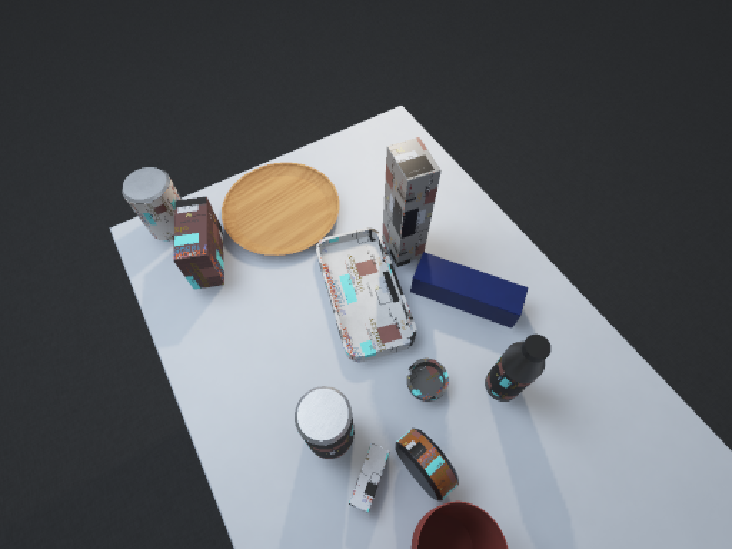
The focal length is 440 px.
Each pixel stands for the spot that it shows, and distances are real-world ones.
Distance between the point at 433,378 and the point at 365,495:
185 mm
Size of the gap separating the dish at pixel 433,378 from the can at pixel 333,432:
91 mm
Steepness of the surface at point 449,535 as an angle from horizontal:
0 deg
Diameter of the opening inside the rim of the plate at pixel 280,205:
201 mm
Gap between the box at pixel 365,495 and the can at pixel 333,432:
25 mm
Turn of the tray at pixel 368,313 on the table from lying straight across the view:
73 deg
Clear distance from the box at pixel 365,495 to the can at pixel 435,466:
7 mm
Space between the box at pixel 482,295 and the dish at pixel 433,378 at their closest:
101 mm
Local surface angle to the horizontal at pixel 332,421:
0 deg
